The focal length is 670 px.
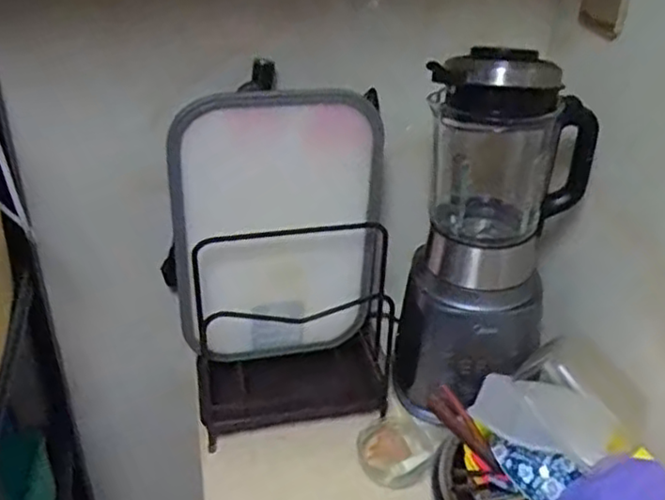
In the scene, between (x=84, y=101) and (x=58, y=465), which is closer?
(x=84, y=101)

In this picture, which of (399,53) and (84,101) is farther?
(399,53)

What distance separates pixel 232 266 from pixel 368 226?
19.1 cm

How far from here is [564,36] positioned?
0.883 metres

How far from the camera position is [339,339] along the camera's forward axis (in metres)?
1.025

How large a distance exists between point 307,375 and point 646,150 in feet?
1.801

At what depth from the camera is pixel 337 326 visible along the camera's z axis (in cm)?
100.6

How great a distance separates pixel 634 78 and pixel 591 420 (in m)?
0.406

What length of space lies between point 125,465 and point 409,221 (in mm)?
687

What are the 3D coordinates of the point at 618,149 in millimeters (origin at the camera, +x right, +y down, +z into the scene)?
(362, -127, 852)

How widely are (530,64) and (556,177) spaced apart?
159 millimetres

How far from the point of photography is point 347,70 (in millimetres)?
1031

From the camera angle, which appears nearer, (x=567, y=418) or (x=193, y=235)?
(x=567, y=418)

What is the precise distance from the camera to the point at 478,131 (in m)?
0.803

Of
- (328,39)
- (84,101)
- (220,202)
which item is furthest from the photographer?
(328,39)

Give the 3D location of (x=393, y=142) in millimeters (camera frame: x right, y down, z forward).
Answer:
(104, -185, 1158)

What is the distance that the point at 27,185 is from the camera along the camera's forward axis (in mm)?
827

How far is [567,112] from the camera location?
792 millimetres

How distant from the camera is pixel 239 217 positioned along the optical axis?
33.12 inches

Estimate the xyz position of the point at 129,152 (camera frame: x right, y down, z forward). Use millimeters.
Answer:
(-251, -120, 830)

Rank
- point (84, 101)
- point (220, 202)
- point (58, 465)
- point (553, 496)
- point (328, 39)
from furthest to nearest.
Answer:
point (58, 465), point (328, 39), point (220, 202), point (553, 496), point (84, 101)

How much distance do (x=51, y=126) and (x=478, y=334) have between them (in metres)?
0.579

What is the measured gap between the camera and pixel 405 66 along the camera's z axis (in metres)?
1.085
